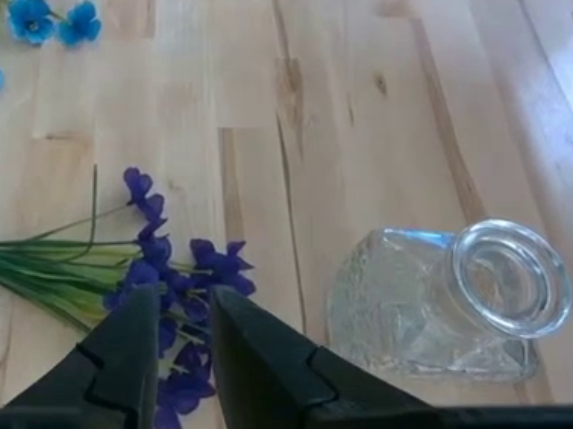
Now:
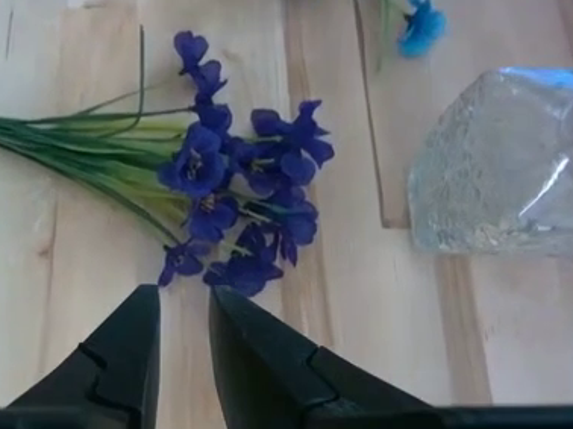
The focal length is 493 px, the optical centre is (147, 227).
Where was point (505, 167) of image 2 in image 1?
[390, 313]
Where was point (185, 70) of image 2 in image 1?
[133, 201]
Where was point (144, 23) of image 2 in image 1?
[98, 160]
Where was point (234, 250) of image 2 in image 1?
[172, 368]
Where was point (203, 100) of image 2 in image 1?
[146, 237]
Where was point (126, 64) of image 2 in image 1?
[82, 192]
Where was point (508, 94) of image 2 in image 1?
[390, 252]
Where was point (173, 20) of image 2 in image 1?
[125, 154]
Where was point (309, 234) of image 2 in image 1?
hidden
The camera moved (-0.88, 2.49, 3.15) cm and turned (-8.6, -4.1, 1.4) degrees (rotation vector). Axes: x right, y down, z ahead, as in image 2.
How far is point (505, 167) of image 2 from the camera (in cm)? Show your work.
Match in image 1: (390, 313)
Lens distortion: small
Corrected for the turn = (390, 313) rotated by (8.6, 4.1, -1.4) degrees = (433, 233)
Shift in x = 433 − 505 = -72 px
Pixels from centre = 433 − 147 = 286 px
Depth = (focal length × move right − pixels from centre × move ahead) / shift = (493 × (-0.88) − 286 × 3.15) / (-72) = (-433.84 − 900.9) / (-72) = -1334.74 / (-72) = 18.5 cm
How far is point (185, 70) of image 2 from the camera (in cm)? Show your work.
Match in image 1: (133, 201)
Lens distortion: small
Corrected for the turn = (133, 201) rotated by (8.6, 4.1, -1.4) degrees = (167, 126)
Shift in y = 126 − 70 = 56 px
Pixels from centre = 126 − 227 = -101 px
Depth = (focal length × move down − pixels from centre × move ahead) / shift = (493 × 2.49 − (-101) × 3.15) / 56 = (1227.57 − (-318.15)) / 56 = 1545.72 / 56 = 27.6 cm
